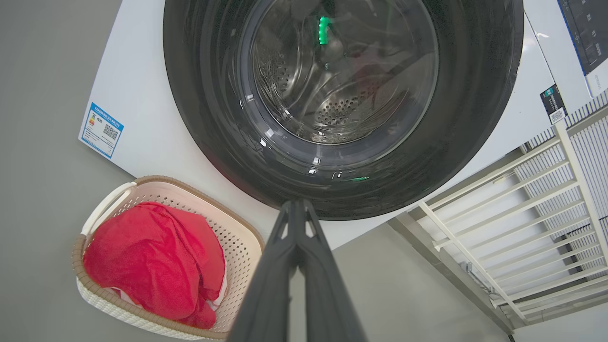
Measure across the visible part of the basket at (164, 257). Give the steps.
Actual size ≈ 22.7 cm
Edge pixels: (135, 325), (195, 189)
Size in pixels = √((195 - 135)² + (325 - 189)²) = 149 px
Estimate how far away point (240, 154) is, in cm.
38.7
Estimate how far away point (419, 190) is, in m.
0.378
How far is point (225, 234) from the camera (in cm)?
48.9
